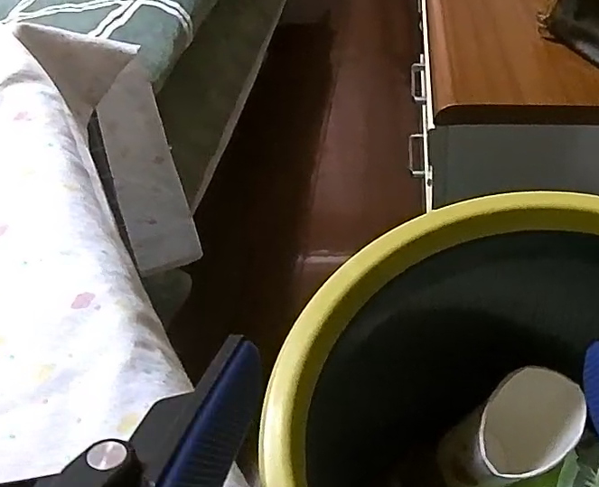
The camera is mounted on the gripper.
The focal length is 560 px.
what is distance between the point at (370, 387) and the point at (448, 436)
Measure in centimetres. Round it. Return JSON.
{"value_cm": 8}
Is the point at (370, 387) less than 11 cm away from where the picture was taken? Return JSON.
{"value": false}
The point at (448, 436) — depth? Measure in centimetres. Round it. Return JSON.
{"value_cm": 30}
